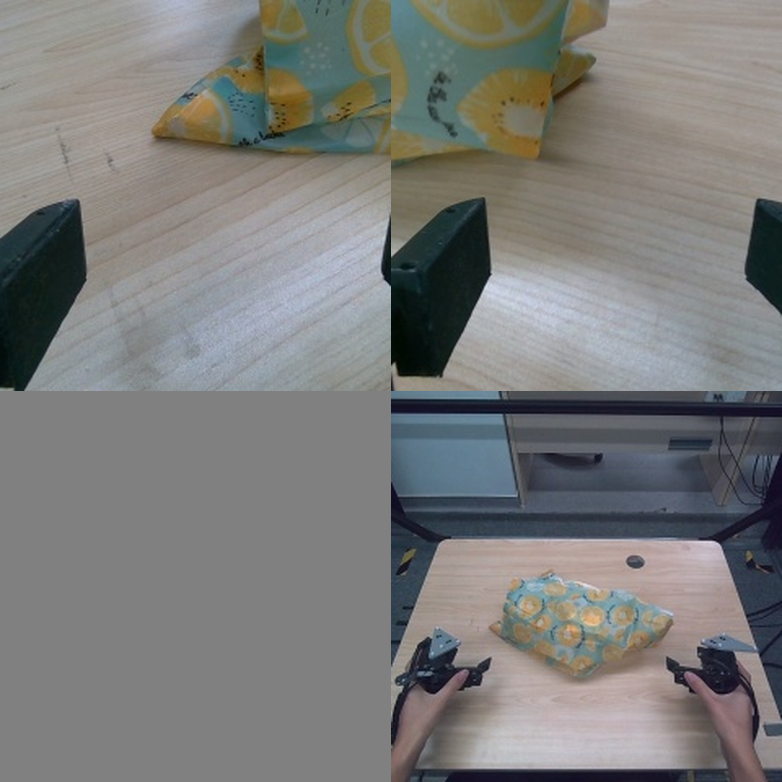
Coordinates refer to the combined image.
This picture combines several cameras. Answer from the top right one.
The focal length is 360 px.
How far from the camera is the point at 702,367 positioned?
12.3cm

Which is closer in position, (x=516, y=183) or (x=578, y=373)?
(x=578, y=373)

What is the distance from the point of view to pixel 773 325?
128 millimetres

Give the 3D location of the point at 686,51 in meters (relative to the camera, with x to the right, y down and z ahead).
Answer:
(0.064, -0.092, 0.225)

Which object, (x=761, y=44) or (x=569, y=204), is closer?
(x=569, y=204)

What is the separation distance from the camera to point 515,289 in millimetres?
150

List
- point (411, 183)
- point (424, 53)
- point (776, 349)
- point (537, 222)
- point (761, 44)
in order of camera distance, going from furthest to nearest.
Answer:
point (761, 44)
point (411, 183)
point (537, 222)
point (424, 53)
point (776, 349)

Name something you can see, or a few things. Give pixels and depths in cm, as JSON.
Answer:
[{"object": "light wooden table", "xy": [750, 106], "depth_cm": 19.0}, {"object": "folded cloth", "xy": [396, 74], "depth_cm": 14.9}]

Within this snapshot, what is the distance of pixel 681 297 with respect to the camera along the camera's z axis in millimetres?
138

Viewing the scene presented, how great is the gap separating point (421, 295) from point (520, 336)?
8.2 centimetres

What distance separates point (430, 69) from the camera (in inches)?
5.79

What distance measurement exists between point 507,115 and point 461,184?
51mm

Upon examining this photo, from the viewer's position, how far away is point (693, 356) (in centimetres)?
12.5

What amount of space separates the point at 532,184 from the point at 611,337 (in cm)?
8.4

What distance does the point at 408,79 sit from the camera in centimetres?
15.0

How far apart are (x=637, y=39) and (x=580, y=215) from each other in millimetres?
141

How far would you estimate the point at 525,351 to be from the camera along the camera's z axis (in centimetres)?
13.4

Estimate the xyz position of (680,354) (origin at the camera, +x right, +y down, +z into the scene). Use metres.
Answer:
(0.034, 0.057, 0.126)
